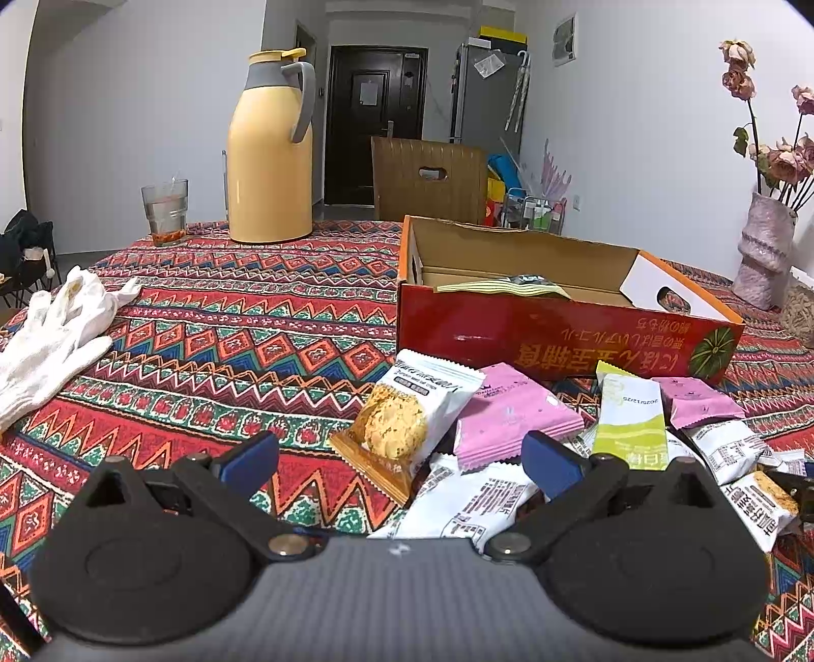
The cookie packet at [422, 394] is fixed in place; which horizontal direction should the red cardboard box at [637, 315] be shifted to reach it? -> left
If the robot picked up the large pink packet at [693, 403], would it need to carry it left or right to reach the cookie packet at [422, 394]? -> left
Compared with the yellow thermos jug, which side is the red cardboard box at [637, 315] on in the image, left or right? -> right
